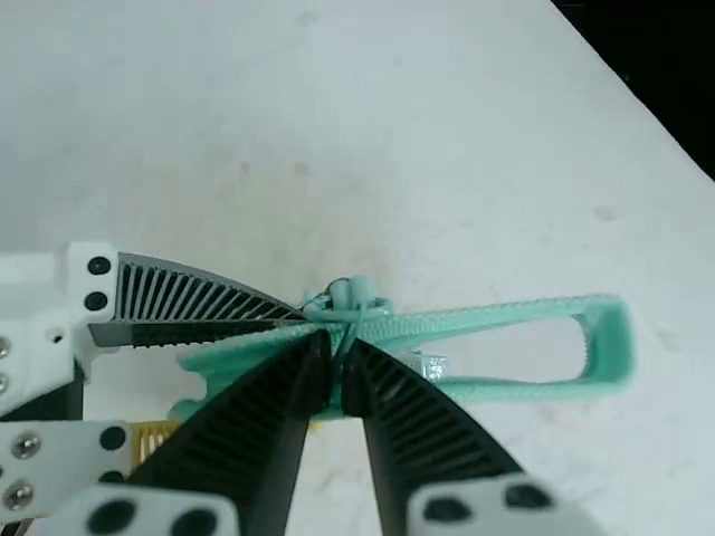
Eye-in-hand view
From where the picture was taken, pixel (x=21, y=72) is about 32.4 centimetres away.
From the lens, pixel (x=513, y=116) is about 36.2 centimetres away.
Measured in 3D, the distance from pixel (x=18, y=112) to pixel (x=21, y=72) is 2.8 centimetres.
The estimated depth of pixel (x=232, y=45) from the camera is 34.4 centimetres.
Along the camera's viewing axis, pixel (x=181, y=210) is 31.9 centimetres out.
